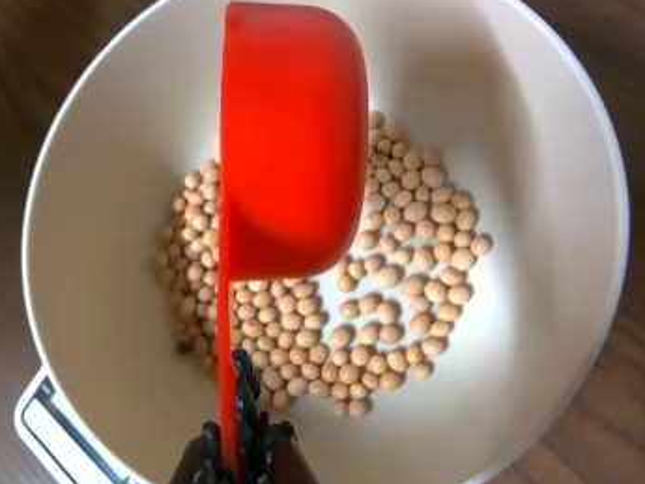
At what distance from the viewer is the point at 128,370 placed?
7.66 inches

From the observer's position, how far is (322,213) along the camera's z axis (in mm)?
105

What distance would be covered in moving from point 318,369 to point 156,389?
58 millimetres

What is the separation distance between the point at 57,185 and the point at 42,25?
0.620 feet

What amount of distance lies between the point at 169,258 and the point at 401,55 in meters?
0.111

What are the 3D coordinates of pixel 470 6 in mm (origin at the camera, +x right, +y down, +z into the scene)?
(40, -65, 179)

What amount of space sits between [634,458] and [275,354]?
134mm

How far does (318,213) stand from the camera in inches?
4.11

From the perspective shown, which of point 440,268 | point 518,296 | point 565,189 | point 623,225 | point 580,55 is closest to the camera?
point 623,225

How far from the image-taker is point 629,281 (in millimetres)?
249

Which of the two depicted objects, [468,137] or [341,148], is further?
[468,137]

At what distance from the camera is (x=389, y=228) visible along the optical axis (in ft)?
0.744

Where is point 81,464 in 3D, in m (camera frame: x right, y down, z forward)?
(-0.105, 0.098, 0.250)

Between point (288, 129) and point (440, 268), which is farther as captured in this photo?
point (440, 268)

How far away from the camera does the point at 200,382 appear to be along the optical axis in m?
0.217

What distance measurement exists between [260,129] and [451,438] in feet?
0.366

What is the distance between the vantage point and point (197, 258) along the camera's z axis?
23.0 cm

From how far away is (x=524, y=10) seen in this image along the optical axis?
0.554 ft

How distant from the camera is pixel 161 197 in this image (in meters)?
0.231

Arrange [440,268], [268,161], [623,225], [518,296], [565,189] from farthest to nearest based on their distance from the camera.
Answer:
[440,268]
[518,296]
[565,189]
[623,225]
[268,161]

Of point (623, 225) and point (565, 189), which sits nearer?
point (623, 225)

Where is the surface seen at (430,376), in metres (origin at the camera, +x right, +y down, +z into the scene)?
(0.035, 0.045, 0.210)

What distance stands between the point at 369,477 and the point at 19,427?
178 mm
